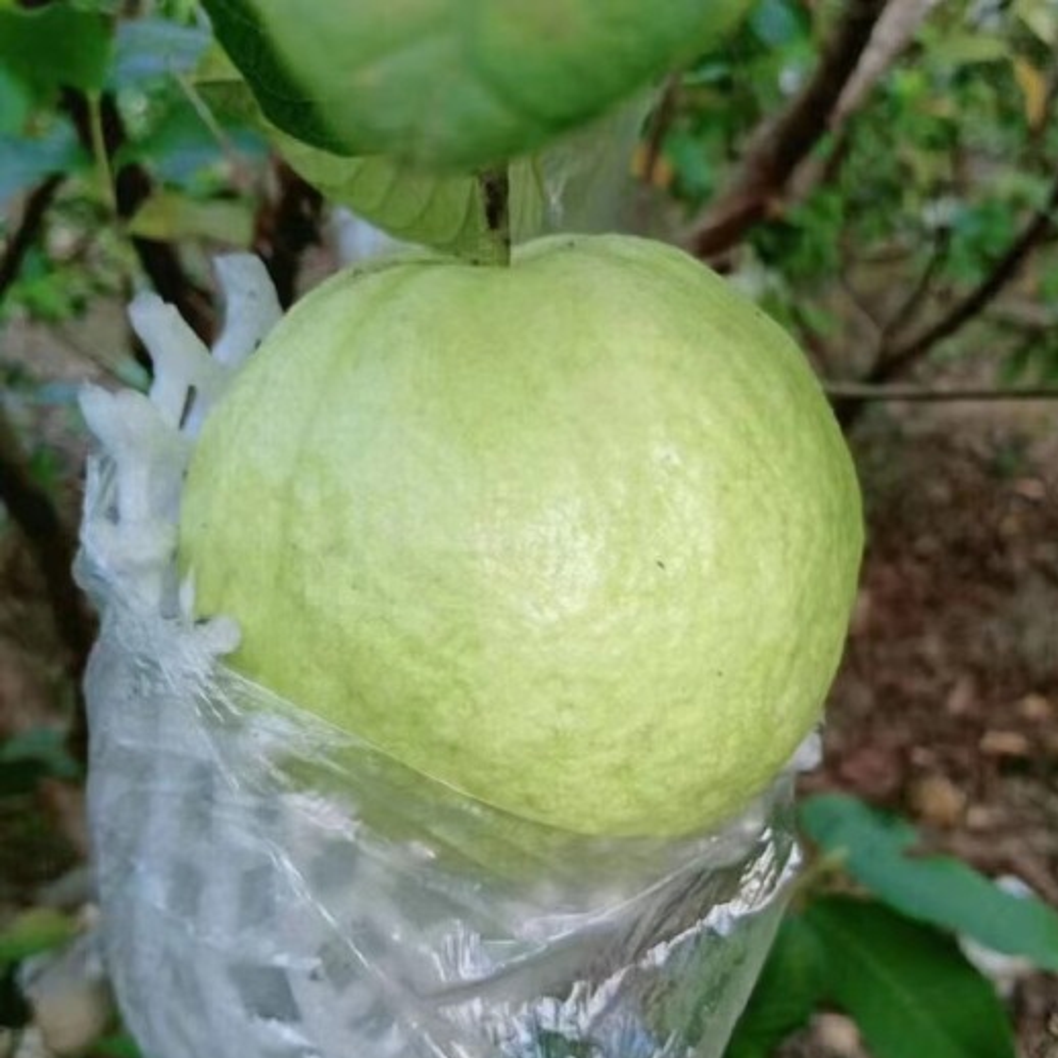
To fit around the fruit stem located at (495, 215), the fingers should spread 0.003 m.
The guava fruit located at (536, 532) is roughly 0.093 m across.
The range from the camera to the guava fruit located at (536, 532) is 0.320 m.
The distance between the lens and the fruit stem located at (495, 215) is 0.325 m.
